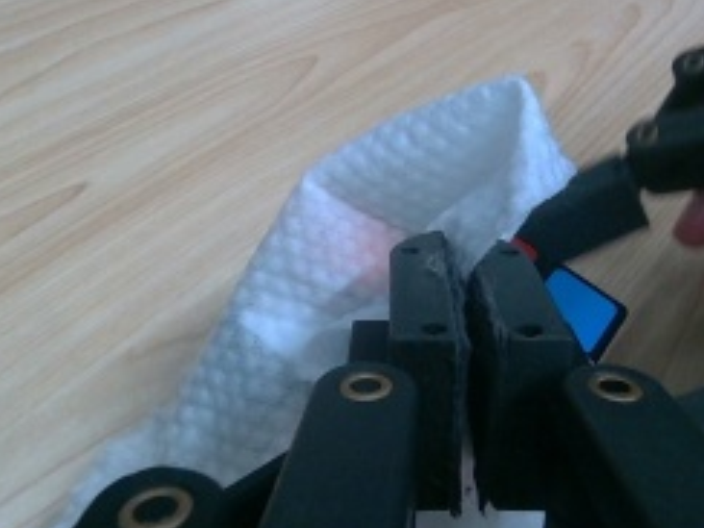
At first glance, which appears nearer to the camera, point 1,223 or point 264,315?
point 264,315

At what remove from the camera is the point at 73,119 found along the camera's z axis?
8.33 inches

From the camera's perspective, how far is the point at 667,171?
0.14m

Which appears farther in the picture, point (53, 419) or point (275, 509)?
point (53, 419)

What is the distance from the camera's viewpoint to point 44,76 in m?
0.22

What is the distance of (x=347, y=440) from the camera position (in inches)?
2.44

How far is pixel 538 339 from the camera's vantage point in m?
0.07

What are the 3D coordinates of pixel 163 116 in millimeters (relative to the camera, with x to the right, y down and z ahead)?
(-63, -50, 216)

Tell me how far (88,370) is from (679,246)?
0.19 metres

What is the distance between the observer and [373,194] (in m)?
0.13

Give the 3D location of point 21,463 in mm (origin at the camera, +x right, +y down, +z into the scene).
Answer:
(-76, 46, 148)

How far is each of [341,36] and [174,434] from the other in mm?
173

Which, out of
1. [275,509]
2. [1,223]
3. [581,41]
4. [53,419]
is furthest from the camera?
[581,41]

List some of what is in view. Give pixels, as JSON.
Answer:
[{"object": "cube", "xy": [581, 310]}]

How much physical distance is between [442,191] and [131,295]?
0.327ft

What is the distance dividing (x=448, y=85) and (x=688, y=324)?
123 millimetres

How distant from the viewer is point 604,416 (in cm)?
6.3

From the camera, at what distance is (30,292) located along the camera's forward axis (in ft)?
0.57
